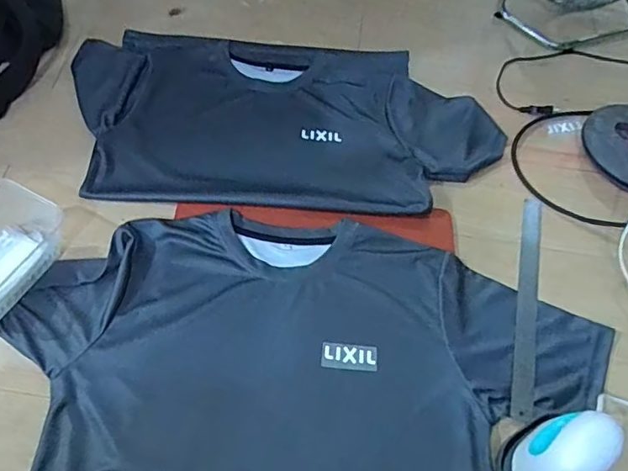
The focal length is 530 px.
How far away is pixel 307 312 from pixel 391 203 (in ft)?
0.651

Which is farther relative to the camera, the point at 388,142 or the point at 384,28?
the point at 384,28

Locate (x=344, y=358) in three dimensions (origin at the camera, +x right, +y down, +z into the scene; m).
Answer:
(0.036, 0.147, 0.632)

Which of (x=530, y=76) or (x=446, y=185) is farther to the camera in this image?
(x=530, y=76)

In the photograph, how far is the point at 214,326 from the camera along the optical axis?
2.047 ft

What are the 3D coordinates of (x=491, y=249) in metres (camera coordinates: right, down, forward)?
(0.243, 0.019, 0.742)

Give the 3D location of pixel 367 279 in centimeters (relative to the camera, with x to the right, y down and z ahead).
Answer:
(6.9, 5.7, 68.5)

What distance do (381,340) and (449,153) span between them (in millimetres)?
320

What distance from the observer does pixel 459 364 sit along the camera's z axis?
640mm

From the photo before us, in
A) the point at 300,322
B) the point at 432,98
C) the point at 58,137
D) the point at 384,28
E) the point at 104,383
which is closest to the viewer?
the point at 104,383

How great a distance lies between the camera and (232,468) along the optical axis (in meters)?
0.577

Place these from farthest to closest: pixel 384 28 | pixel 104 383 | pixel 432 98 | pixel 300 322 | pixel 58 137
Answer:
pixel 384 28
pixel 432 98
pixel 58 137
pixel 300 322
pixel 104 383

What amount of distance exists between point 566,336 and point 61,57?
2.805 ft

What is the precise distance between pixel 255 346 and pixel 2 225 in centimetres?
37.2

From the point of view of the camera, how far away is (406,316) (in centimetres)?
66.5

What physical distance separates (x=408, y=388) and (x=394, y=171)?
1.004 feet

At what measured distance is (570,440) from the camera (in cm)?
51.9

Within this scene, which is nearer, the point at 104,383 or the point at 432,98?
the point at 104,383

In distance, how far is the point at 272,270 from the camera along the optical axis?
0.676 m

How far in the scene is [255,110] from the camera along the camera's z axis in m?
0.830

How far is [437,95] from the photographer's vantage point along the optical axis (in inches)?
34.37

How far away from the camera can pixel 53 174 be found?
716 mm

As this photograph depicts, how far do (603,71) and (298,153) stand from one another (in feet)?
1.858
